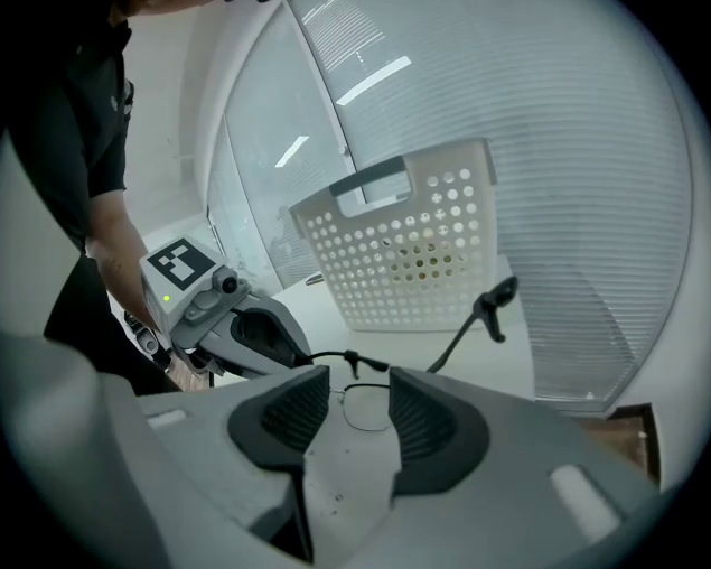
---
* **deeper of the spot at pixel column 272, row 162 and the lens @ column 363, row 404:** spot at pixel column 272, row 162
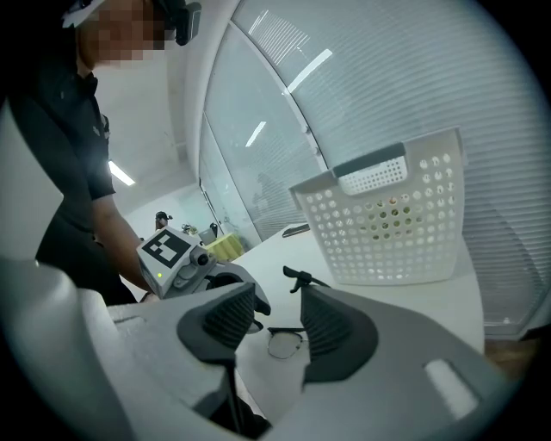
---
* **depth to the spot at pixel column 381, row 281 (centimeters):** 17.5
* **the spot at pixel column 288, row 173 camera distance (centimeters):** 75.1
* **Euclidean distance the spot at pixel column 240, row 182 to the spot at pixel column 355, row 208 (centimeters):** 132.3
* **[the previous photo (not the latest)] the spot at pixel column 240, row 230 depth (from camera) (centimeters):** 162.6
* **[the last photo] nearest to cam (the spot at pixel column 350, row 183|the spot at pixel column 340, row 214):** spot at pixel column 350, row 183
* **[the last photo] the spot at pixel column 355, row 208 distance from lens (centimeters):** 15.8
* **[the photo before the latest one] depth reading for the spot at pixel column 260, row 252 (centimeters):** 150.0
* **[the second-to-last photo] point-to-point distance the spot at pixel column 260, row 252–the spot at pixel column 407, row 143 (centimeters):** 154.5
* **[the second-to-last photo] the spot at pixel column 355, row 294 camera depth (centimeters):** 24.1
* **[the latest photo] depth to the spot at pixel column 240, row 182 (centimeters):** 133.2
